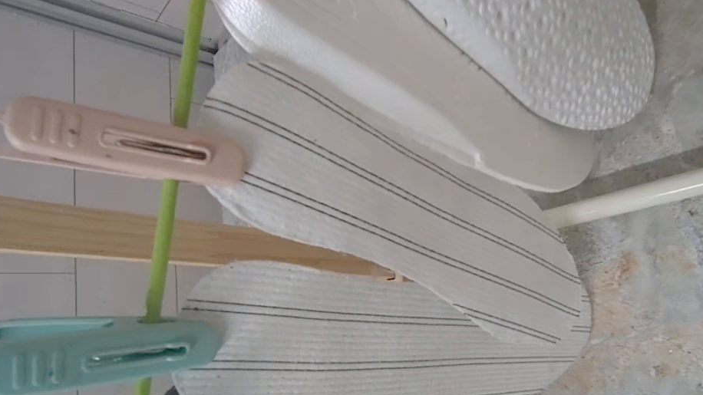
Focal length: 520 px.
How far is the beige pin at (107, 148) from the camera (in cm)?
13.6
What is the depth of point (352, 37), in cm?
18.4
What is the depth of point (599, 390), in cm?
33.7
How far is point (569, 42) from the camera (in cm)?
23.5
